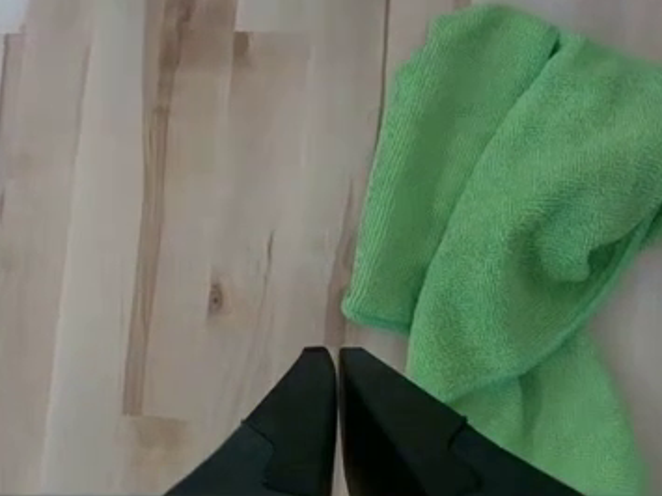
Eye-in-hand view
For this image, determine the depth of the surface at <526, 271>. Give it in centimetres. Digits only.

28.1

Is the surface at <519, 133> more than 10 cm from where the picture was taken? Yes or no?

Yes.

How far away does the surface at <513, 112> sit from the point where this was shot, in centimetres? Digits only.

29.8

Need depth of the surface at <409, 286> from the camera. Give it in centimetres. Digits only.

29.3

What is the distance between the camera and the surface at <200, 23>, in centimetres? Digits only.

35.2

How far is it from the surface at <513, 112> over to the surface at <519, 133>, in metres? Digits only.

0.012

